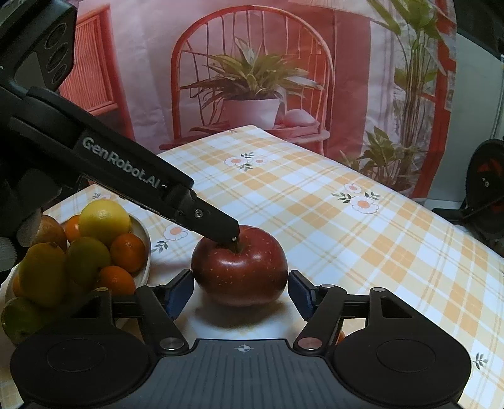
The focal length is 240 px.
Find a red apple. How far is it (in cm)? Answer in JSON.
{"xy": [249, 274], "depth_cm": 12.3}
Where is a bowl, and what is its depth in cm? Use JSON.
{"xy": [139, 229], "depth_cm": 22.2}
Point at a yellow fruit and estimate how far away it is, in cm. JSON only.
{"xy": [104, 219], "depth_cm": 20.2}
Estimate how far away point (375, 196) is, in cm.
28.3
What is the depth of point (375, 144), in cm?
60.4
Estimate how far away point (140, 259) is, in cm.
19.4
